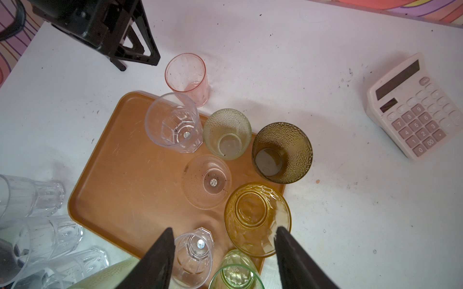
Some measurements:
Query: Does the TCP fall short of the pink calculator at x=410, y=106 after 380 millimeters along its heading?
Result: no
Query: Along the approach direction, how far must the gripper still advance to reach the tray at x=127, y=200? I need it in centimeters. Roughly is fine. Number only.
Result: 18
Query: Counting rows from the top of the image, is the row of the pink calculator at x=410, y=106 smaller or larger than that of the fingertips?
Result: smaller
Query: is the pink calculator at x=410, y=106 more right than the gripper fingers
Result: yes
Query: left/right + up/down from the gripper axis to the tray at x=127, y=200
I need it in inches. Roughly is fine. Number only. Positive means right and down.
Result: -7, 6
